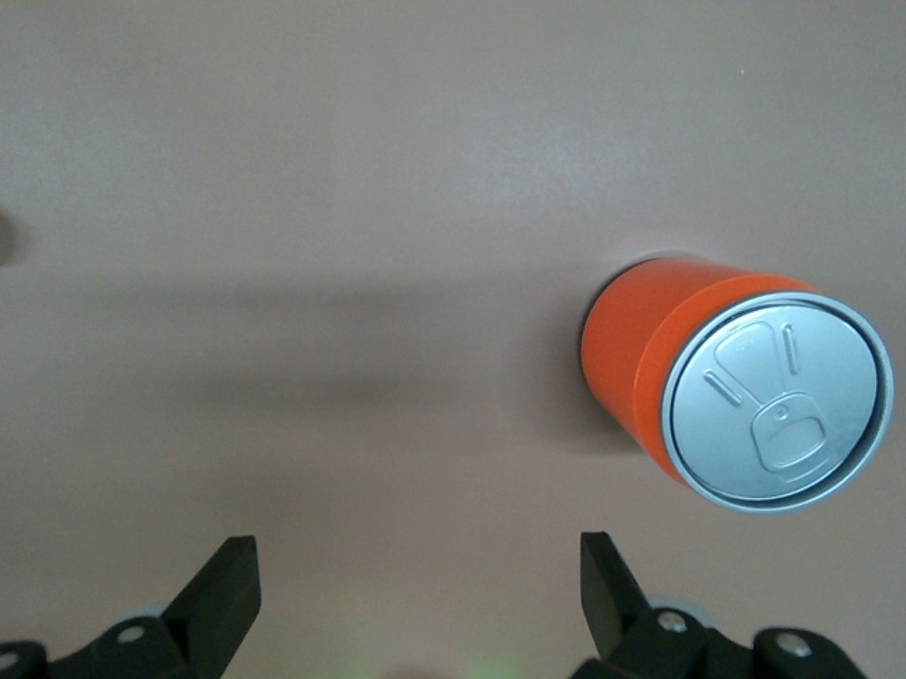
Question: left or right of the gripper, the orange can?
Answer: right

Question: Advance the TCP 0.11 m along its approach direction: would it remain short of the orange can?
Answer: Yes

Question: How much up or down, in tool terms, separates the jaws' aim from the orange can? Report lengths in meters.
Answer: up by 0.009

